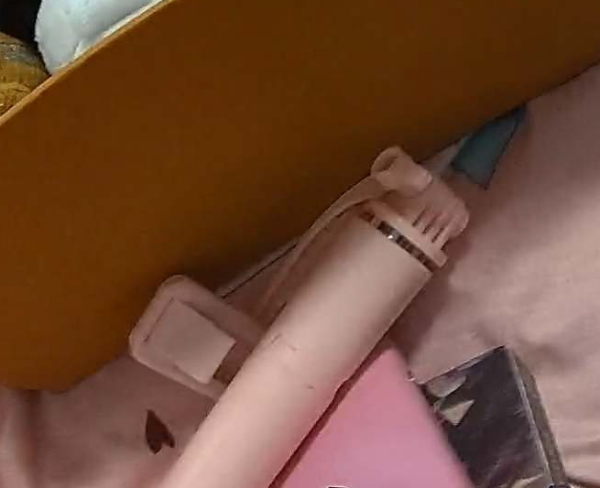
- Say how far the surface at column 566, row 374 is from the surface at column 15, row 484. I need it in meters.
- 0.174 m
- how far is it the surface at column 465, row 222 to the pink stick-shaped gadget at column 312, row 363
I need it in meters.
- 0.059 m
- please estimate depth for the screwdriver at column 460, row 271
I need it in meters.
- no screwdriver in this image
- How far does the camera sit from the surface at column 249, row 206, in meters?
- 0.177 m
